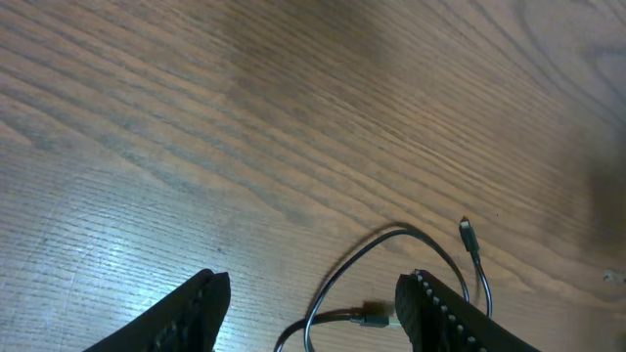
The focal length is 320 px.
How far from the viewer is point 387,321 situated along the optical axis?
0.905ft

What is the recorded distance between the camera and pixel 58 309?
0.199 meters

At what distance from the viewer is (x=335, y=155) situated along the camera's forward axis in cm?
24.4

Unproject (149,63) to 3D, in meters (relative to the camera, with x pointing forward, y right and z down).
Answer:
(0.197, -0.104, -0.071)

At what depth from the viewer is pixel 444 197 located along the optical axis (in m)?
0.281

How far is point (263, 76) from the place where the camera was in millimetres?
219

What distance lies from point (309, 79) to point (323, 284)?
159 mm

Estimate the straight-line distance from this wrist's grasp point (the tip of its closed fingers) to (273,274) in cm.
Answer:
15.4

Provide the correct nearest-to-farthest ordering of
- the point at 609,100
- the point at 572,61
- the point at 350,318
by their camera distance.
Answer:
the point at 350,318
the point at 572,61
the point at 609,100

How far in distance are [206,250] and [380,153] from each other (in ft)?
0.494

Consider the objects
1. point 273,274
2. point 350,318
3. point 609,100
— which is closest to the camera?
point 273,274

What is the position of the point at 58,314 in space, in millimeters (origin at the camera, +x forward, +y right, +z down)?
(199, -163, 87)

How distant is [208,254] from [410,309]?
16.6 centimetres

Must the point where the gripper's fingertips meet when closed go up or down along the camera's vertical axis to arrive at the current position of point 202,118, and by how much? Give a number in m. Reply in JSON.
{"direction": "up", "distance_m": 0.072}

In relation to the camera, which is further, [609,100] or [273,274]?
[609,100]

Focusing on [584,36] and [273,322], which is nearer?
[273,322]

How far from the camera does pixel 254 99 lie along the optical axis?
0.220 metres

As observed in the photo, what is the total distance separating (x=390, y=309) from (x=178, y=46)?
0.264m

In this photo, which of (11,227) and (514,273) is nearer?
(11,227)

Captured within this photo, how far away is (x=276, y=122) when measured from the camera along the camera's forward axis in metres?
0.226

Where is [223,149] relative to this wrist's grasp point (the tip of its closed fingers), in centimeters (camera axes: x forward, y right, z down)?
(12.2, -6.2, -5.3)

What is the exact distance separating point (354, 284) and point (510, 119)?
8.17 inches

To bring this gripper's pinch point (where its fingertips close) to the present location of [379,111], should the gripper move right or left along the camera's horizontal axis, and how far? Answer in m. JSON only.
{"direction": "right", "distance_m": 0.051}

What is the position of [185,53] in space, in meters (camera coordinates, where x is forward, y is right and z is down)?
(0.202, -0.083, -0.079)

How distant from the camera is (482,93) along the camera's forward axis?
27.9cm

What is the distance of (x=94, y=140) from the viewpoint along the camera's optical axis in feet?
0.634

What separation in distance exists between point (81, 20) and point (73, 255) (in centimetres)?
14.3
